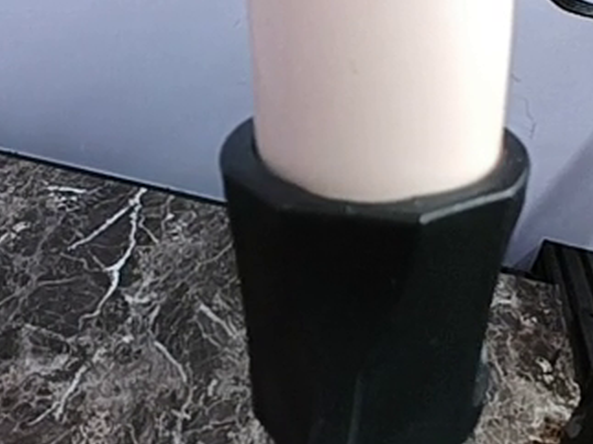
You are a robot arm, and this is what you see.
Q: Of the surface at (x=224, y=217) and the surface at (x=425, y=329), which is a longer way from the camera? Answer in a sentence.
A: My answer is the surface at (x=224, y=217).
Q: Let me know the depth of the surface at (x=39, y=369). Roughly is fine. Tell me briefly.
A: 15 inches, roughly.
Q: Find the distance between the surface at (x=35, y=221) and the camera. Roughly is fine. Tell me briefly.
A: 21 inches from the camera.
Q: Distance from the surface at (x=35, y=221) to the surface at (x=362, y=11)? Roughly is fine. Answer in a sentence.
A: My estimate is 21 inches.
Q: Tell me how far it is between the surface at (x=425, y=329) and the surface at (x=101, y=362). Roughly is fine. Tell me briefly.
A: About 15 inches apart.
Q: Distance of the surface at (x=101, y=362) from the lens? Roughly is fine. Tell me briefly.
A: Approximately 16 inches.
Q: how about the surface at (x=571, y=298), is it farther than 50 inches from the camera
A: No
